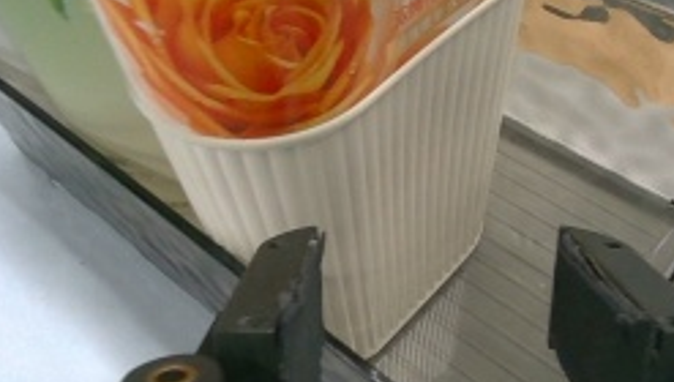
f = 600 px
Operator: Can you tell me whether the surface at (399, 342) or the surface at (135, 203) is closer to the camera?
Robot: The surface at (135, 203)
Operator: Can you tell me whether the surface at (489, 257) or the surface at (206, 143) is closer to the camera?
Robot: The surface at (206, 143)
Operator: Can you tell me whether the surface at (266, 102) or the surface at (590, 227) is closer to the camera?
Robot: The surface at (266, 102)
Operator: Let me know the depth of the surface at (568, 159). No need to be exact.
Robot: About 0.25 metres
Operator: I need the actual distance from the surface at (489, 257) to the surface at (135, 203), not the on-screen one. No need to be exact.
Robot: About 0.13 metres
